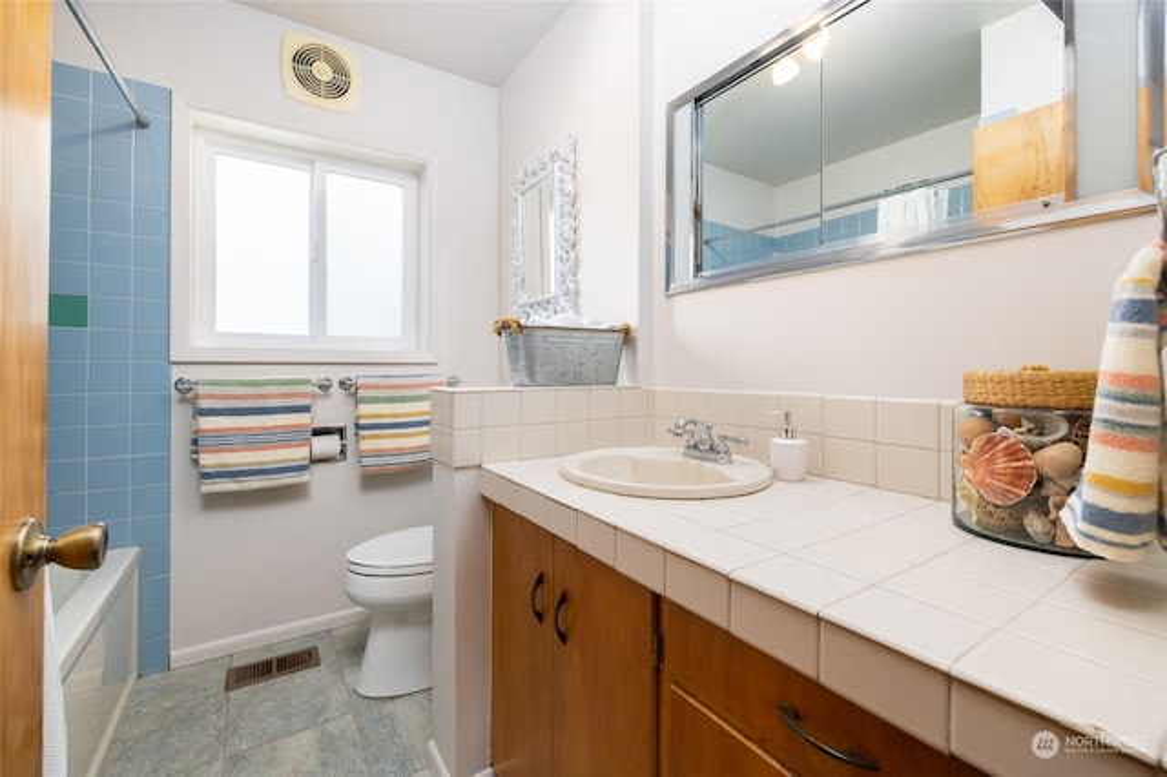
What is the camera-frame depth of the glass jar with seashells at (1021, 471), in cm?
66.0
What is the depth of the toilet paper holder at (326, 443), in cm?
200.6
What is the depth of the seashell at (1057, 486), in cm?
63.7
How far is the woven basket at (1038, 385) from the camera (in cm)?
67.1
